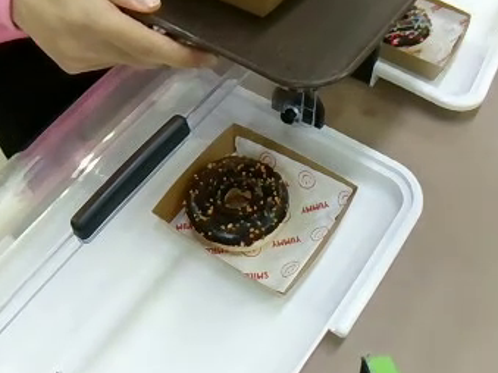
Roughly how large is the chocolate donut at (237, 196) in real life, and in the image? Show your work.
True size ≈ 8.8 cm
Edges: (203, 168), (268, 234)
Apparent size = √((268 − 203)² + (234 − 168)²) = 93 px
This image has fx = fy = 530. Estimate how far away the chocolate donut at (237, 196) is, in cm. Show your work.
Distance from the camera = focal length × true size ÷ apparent size = 530 × 8.8 ÷ 93 = 50.2 cm
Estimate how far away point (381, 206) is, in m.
0.481
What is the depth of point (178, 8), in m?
0.371
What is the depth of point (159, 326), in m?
0.451
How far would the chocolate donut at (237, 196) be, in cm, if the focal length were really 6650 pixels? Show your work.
Distance from the camera = focal length × true size ÷ apparent size = 6650 × 8.8 ÷ 93 = 629.2 cm
